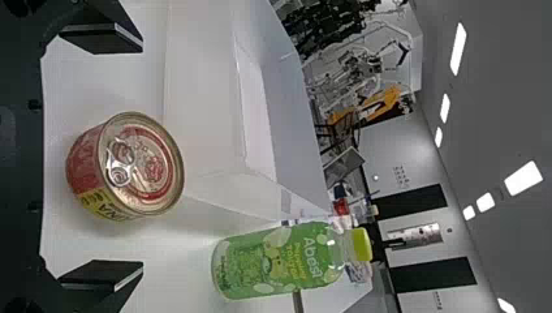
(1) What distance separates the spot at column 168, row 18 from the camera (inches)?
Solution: ~13.3 in
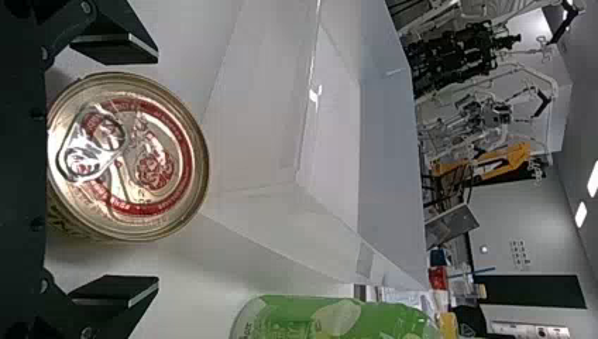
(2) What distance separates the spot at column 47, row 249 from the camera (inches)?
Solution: ~5.0 in
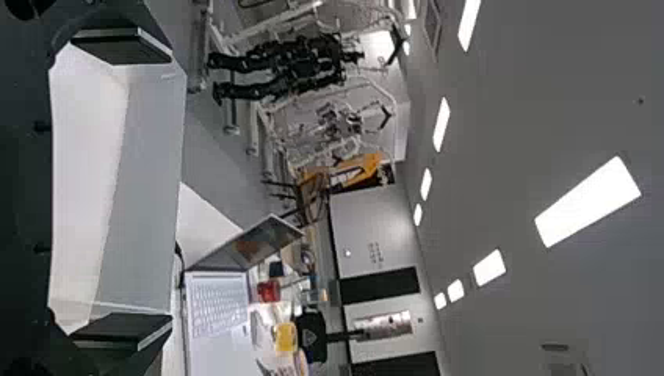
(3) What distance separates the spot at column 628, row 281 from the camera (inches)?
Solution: ~84.5 in
